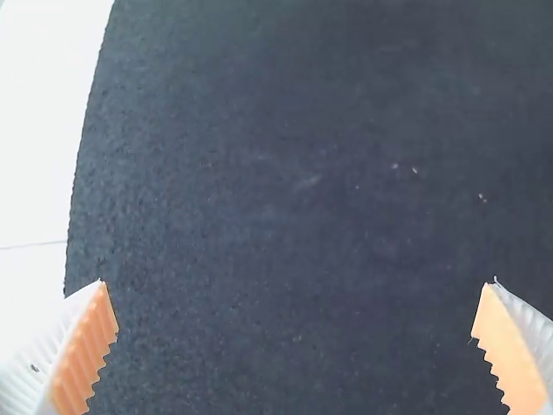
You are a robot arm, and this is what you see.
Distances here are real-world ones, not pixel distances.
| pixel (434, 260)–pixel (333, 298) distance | 0.082 m. |
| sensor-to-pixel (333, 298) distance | 0.345 m. |
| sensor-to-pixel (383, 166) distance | 0.381 m. |
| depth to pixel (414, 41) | 0.431 m. |
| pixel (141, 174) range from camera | 0.408 m. |
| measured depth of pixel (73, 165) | 0.432 m. |
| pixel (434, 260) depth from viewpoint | 0.346 m. |
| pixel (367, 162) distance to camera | 0.385 m. |
